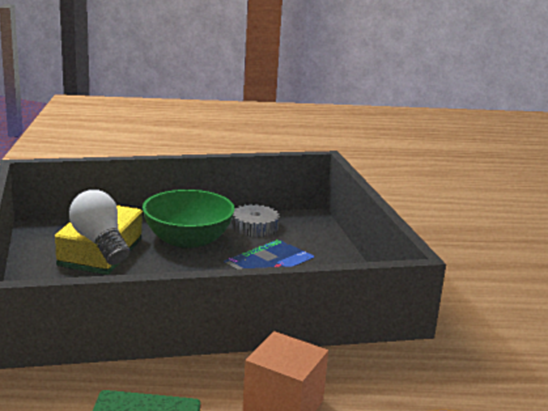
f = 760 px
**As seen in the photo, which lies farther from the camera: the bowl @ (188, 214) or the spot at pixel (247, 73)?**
The spot at pixel (247, 73)

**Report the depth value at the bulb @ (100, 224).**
0.725 m

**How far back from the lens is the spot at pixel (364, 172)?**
1.094 m

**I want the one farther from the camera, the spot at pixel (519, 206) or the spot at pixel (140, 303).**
The spot at pixel (519, 206)

